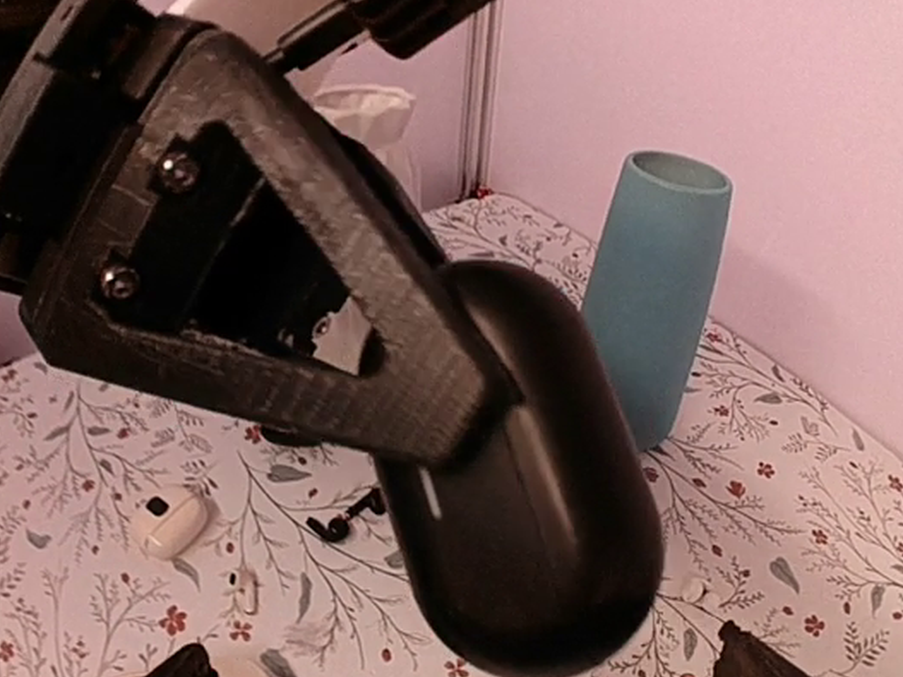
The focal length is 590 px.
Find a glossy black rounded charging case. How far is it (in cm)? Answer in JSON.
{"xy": [532, 542], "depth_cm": 7.3}
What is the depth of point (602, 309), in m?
0.383
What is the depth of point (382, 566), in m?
0.361
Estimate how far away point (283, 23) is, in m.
0.111
